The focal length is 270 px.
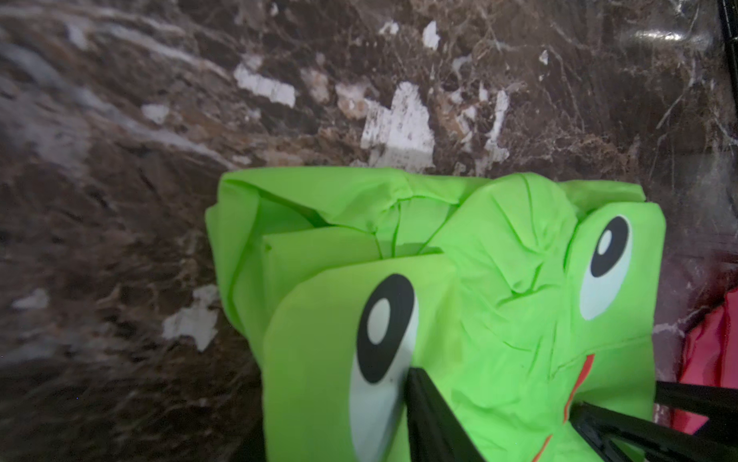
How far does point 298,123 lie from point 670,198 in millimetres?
301

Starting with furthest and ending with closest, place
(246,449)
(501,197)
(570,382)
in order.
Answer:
(570,382) → (501,197) → (246,449)

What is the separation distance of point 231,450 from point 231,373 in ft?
0.08

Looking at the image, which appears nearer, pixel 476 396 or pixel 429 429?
pixel 429 429

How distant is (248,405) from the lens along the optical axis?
0.09m

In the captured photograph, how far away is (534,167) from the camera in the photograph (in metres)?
0.14

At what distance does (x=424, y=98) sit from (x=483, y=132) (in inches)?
1.37

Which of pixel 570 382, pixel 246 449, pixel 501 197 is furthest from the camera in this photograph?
pixel 570 382

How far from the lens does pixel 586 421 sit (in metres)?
0.16

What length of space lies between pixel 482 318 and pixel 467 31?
0.11 m

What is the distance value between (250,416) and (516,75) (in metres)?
0.17

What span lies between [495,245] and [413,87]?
67mm

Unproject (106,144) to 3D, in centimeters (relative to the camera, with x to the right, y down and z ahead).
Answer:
(-6.5, -2.0, 6.3)

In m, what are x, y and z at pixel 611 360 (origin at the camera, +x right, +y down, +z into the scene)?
(0.143, 0.072, 0.166)

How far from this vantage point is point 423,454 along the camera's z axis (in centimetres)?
7.2

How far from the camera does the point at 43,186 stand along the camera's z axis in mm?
59

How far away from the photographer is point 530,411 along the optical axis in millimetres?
137

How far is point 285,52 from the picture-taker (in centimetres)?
8.0

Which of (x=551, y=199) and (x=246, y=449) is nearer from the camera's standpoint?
(x=246, y=449)

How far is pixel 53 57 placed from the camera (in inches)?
2.25

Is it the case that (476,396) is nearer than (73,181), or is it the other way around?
(73,181)

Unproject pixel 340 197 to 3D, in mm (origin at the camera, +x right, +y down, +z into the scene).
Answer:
(-9, -10, 84)

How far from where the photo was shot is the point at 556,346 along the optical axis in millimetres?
140
